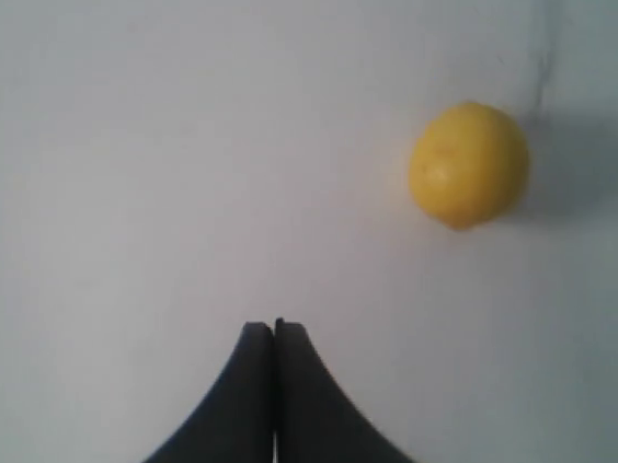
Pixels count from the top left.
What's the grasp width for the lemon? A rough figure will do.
2 inches
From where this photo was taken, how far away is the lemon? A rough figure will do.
10 inches
